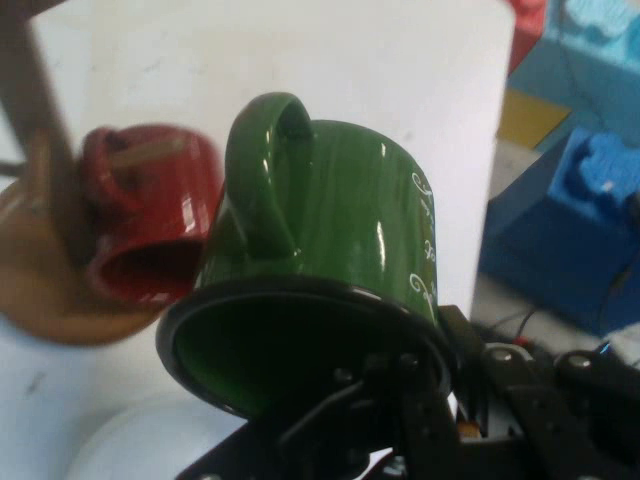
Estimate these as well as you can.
Prompt: Measured from the camera, is the spot at pixel (15, 319) farther than the spot at pixel (582, 326)? Answer yes or no.
Response: no

Prompt: Is the spot at pixel (617, 66) further away from the camera than the spot at pixel (463, 104)? Answer yes or no.
Response: yes

Prompt: In this image, which is closer: the spot at pixel (105, 135) or the spot at pixel (121, 125)?
Response: the spot at pixel (105, 135)

Prompt: what is distance of the spot at pixel (447, 227) to the camera
(in cm)
Response: 54.9 cm

